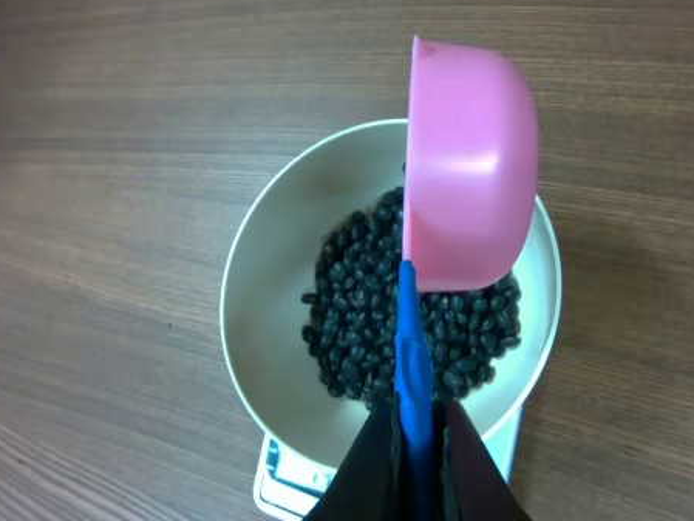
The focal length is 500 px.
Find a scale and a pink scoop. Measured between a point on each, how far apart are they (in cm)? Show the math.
Scale: at (294, 480), depth ≈ 30.4 cm
Pink scoop: at (473, 144), depth ≈ 11.5 cm
Gap across the image ≈ 19.0 cm
Depth gap = 30.4 - 11.5 = 18.9 cm
Total distance = √(gap across the image² + depth gap²) = √(19.0² + 18.9²) = 26.8 cm
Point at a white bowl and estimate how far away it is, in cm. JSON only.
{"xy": [331, 181], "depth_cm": 27.8}
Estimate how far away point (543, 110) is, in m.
0.341
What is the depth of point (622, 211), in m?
0.307
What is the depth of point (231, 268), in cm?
25.7
